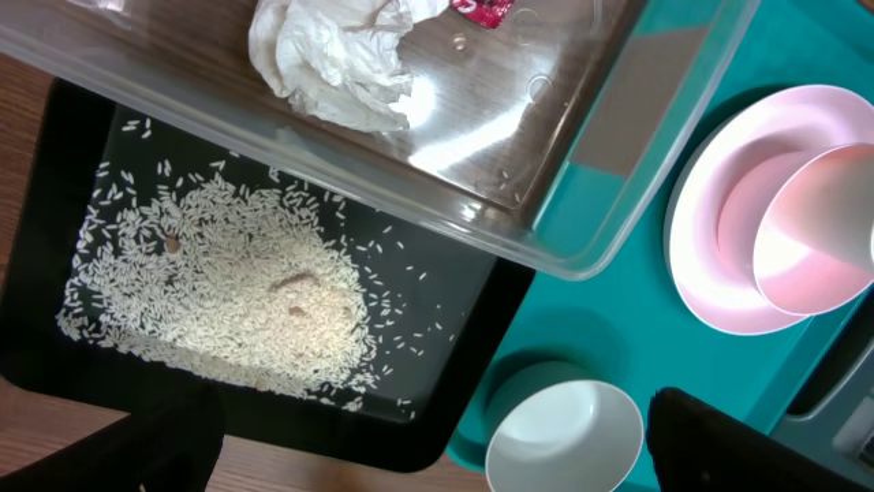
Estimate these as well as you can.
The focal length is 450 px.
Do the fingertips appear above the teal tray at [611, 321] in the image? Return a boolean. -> False.
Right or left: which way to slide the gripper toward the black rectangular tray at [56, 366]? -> Left.
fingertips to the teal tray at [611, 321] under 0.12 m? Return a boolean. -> False
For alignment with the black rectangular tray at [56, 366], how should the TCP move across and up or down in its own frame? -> Left 0.238 m / down 0.116 m.
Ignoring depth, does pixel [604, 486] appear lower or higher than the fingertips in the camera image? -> Lower.
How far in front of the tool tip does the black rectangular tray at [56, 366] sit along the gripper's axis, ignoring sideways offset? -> 0.142 m.
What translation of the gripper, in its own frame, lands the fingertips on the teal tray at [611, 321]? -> Right 0.135 m / down 0.132 m / forward 0.215 m.
